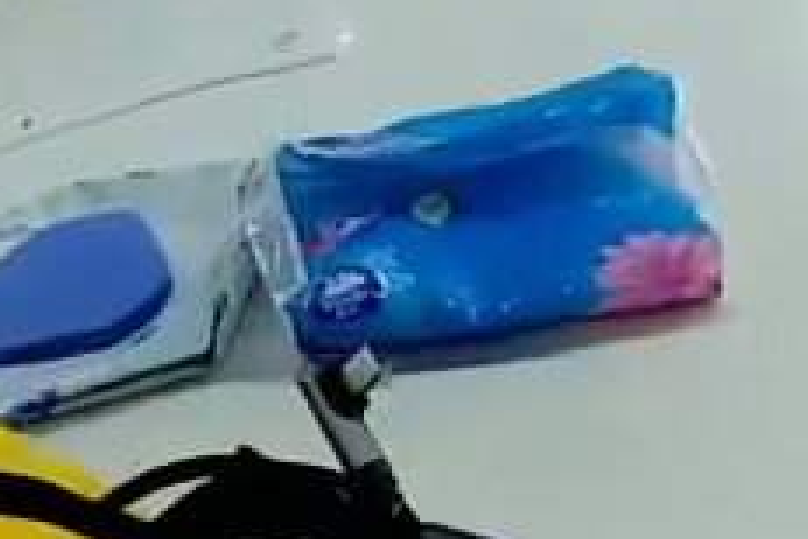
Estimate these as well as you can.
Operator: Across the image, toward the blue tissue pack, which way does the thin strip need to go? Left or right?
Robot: Right.
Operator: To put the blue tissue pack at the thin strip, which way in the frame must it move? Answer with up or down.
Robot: Up.
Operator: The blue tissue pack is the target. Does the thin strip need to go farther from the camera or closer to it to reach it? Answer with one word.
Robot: Closer.
